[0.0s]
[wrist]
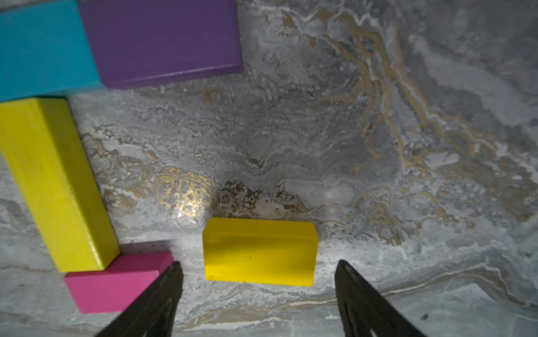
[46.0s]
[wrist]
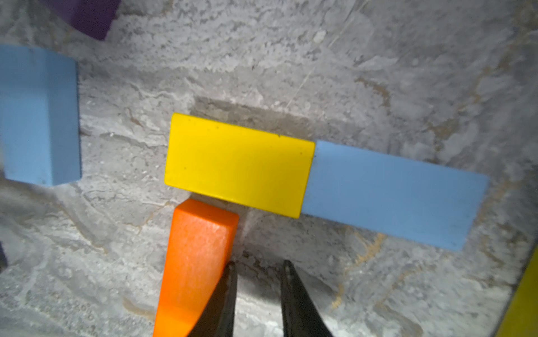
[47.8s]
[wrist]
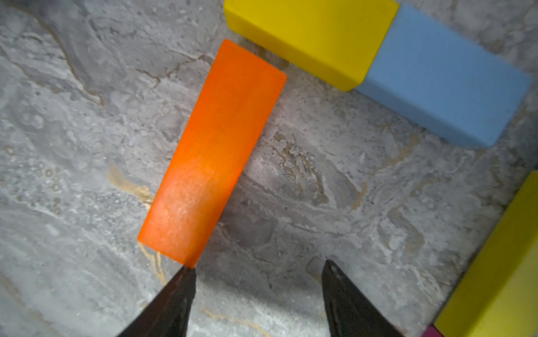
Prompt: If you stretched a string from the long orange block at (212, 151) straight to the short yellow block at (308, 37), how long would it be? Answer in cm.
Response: 5.6

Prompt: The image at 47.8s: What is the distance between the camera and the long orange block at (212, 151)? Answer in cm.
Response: 7.8

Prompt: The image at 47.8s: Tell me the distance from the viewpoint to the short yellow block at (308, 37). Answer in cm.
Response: 7.2

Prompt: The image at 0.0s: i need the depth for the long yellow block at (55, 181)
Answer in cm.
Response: 9.6

